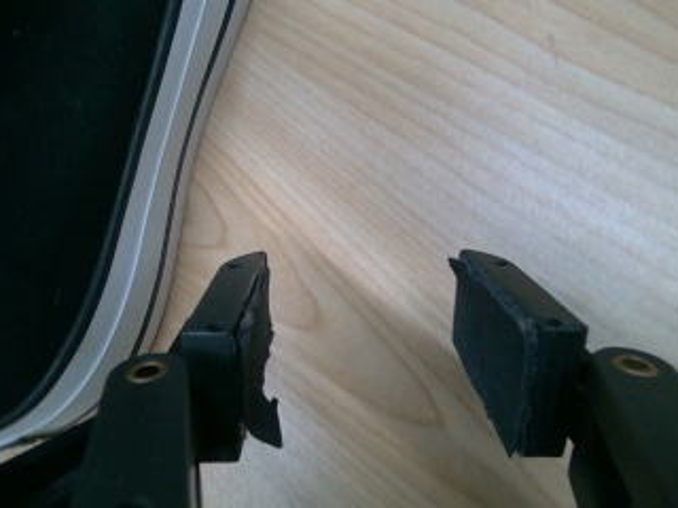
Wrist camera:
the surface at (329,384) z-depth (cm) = 12
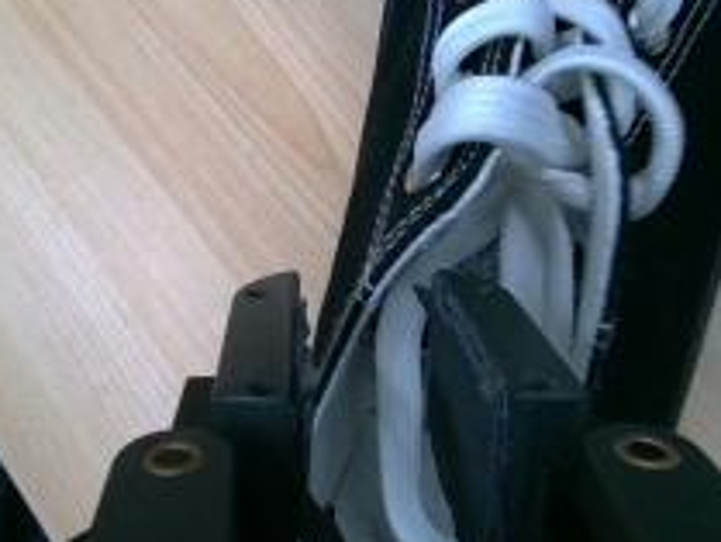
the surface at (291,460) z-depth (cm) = 8
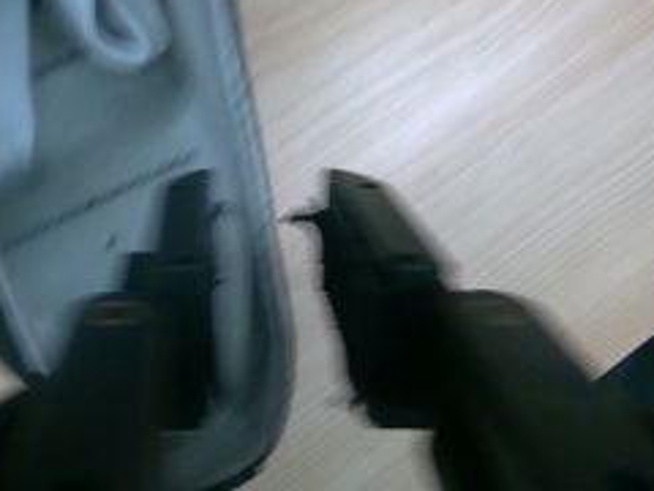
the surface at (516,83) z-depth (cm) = 17
